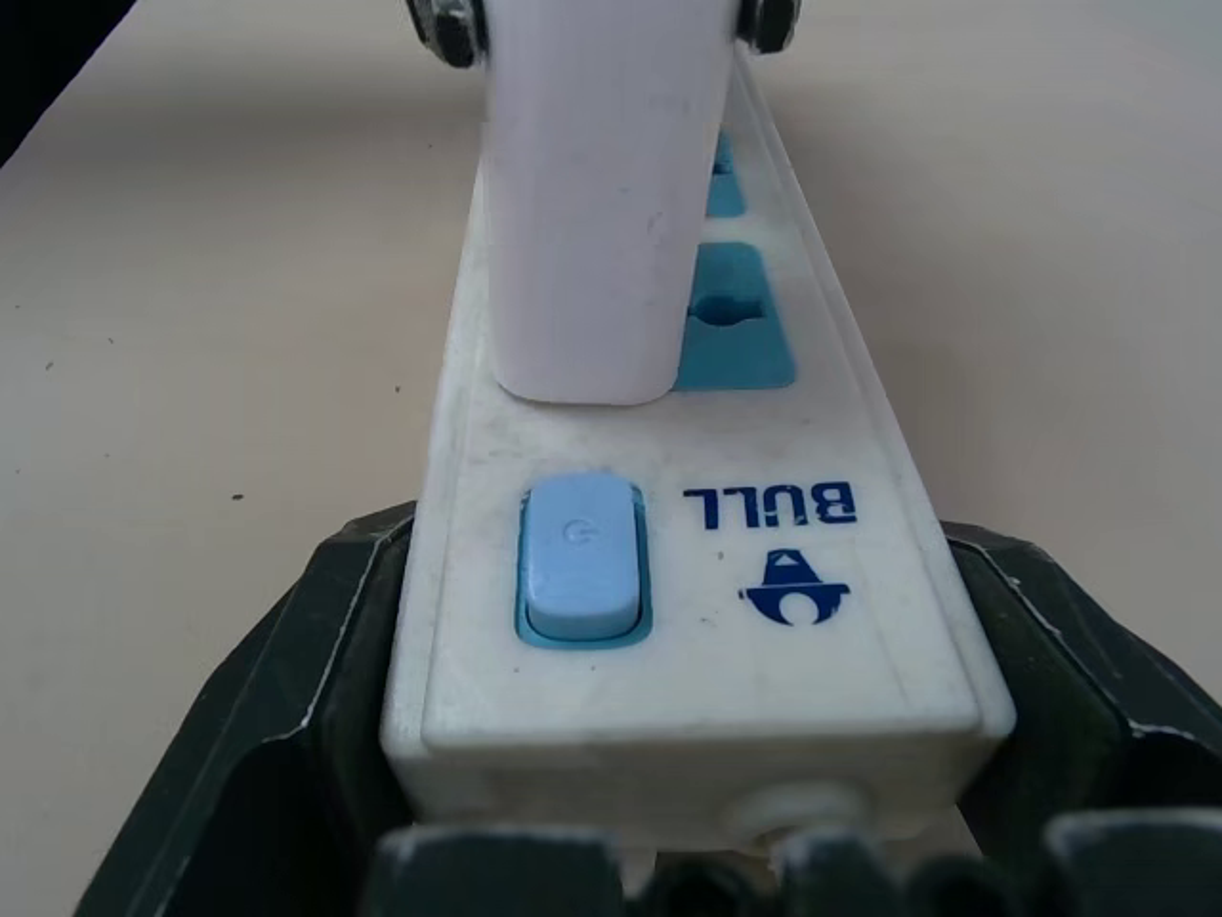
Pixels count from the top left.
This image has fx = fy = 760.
I'm curious how wide the pale blue switch at (x=579, y=520) is. 11 mm
